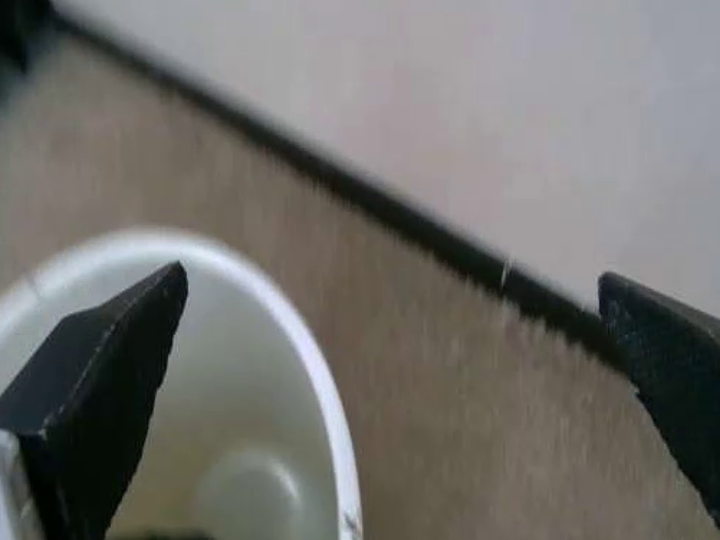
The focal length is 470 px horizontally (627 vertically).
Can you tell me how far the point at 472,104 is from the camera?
0.404 m

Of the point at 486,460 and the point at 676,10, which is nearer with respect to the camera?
the point at 676,10

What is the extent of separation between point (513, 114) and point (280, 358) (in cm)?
24.1

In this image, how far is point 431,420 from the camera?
50.5 cm

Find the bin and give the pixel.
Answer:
[291, 394]

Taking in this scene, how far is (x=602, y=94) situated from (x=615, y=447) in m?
0.285

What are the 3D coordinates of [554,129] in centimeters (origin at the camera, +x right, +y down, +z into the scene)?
(15.1, -8.2, 37.3)

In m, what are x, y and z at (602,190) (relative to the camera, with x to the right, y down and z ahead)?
(0.194, -0.048, 0.383)

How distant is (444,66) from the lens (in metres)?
0.394

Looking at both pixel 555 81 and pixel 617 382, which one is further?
pixel 617 382

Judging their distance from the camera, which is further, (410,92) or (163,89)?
(163,89)

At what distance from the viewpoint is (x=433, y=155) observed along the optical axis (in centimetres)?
47.3

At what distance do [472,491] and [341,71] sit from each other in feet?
1.126

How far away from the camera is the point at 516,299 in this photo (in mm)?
528

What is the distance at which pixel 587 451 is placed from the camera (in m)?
0.483

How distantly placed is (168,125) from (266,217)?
0.212 meters

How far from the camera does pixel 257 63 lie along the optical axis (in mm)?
544

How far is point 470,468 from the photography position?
19.06 inches
